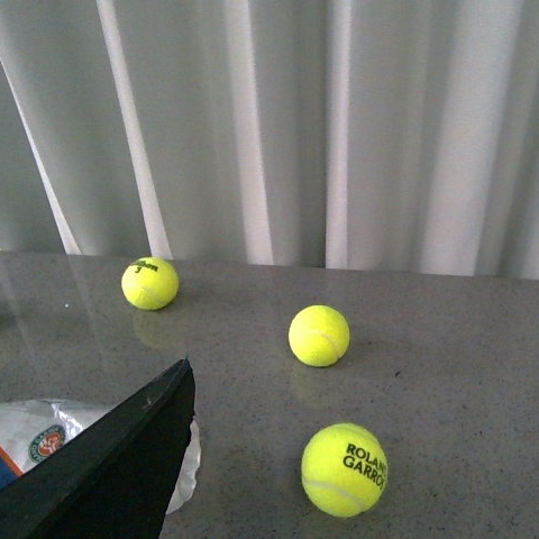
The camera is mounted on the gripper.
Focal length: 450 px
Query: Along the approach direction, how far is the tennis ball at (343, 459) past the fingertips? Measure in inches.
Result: 5.5 in
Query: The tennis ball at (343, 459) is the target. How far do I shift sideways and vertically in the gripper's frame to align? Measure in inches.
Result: 0.2 in to the left / 8.3 in down
